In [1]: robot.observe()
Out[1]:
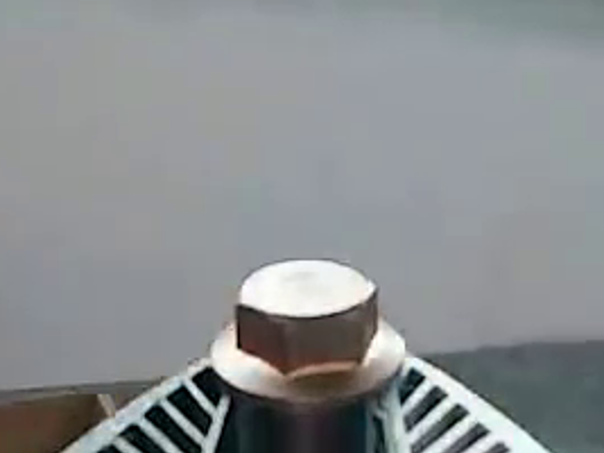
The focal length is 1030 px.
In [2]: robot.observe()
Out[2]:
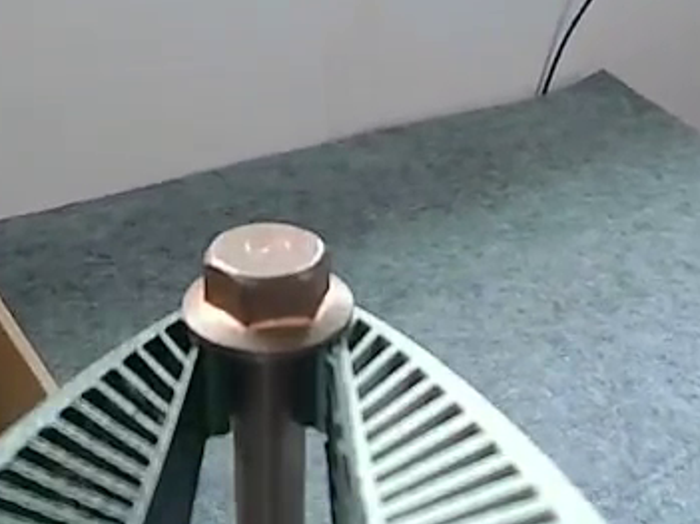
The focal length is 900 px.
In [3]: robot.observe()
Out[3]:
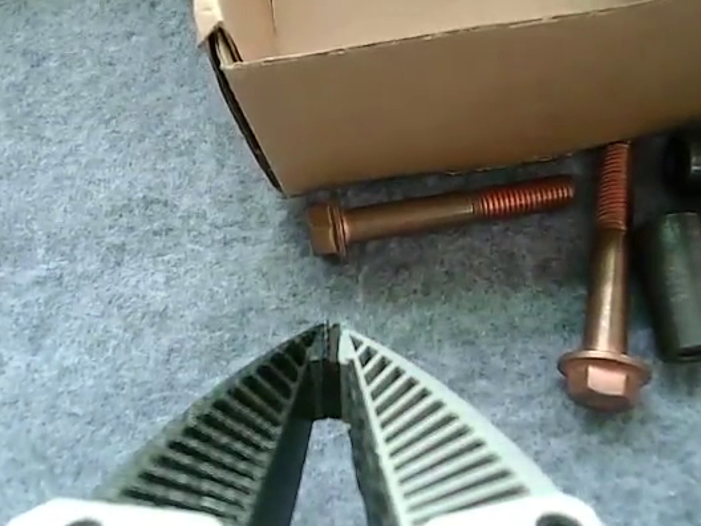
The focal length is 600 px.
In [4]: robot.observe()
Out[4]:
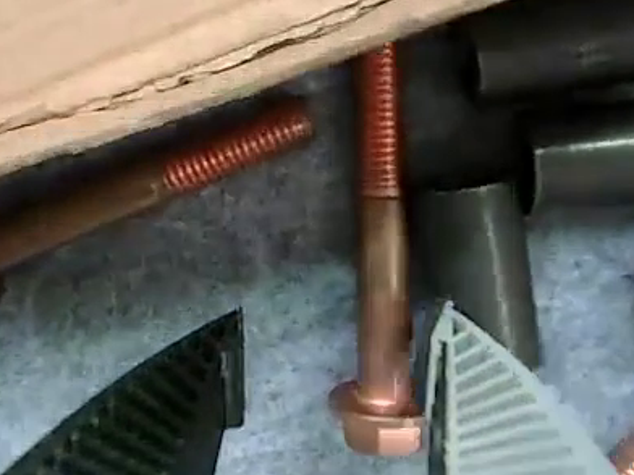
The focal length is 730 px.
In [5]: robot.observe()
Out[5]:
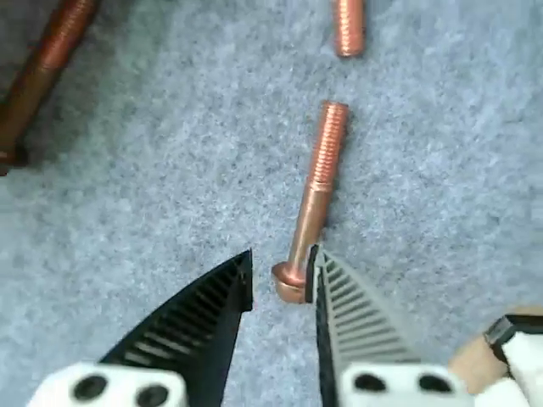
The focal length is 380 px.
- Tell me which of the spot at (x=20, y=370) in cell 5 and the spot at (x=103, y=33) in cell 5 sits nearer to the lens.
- the spot at (x=103, y=33) in cell 5
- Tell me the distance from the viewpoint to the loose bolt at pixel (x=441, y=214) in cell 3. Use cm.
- 15.5 centimetres
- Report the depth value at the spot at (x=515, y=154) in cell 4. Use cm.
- 11.8 centimetres
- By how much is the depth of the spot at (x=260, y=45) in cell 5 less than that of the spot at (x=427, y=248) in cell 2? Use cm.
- 39.7 centimetres
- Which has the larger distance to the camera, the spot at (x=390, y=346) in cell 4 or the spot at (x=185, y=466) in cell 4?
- the spot at (x=390, y=346) in cell 4
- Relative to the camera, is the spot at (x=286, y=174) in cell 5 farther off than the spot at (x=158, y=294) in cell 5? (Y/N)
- N
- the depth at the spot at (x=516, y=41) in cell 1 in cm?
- 54.8 centimetres
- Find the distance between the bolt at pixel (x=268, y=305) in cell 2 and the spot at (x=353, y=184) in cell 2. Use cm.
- 45.2 centimetres
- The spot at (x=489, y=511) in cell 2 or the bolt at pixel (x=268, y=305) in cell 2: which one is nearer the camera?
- the spot at (x=489, y=511) in cell 2
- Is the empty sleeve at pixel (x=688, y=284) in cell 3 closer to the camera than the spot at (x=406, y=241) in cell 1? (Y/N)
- Y
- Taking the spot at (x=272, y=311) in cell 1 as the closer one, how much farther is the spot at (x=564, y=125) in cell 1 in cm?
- 48.0 centimetres
